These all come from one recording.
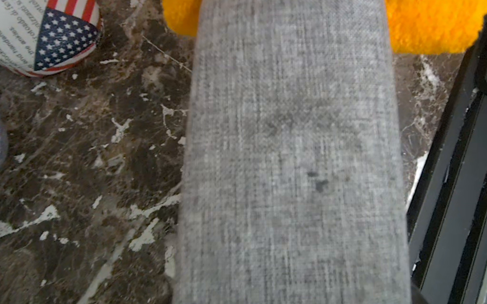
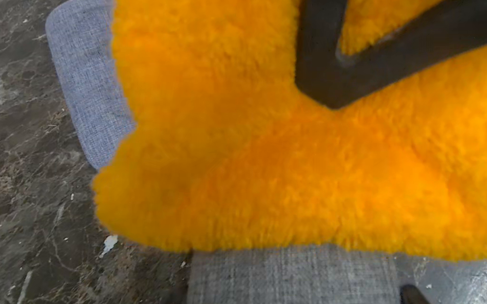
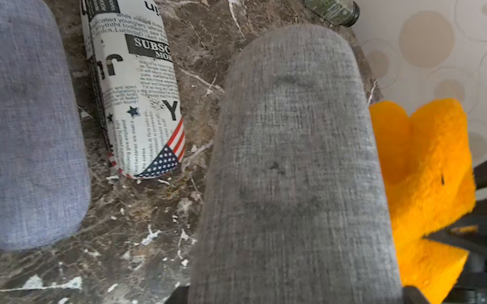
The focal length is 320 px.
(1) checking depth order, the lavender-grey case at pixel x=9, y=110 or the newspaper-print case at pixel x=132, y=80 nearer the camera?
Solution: The lavender-grey case.
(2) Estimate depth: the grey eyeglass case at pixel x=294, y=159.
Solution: 100 mm.
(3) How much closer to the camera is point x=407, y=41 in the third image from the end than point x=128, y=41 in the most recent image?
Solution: 154 mm.
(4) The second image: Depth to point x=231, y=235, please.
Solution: 84 mm.
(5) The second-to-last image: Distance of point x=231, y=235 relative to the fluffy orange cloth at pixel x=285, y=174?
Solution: 20 mm.
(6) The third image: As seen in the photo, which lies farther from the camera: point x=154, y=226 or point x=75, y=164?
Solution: Point x=154, y=226.
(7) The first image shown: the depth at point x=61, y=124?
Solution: 207 mm.
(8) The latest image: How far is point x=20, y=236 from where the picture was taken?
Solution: 205 mm.
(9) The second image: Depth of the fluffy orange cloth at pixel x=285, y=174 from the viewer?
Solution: 82 mm.
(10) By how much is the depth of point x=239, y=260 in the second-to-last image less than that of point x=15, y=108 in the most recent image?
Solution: 122 mm.
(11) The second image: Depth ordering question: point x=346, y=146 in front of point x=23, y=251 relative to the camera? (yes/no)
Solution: Yes.
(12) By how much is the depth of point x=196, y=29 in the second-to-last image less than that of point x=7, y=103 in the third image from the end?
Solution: 136 mm.
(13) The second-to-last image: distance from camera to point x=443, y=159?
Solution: 74 mm.
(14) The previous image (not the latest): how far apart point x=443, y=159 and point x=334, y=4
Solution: 45 mm.
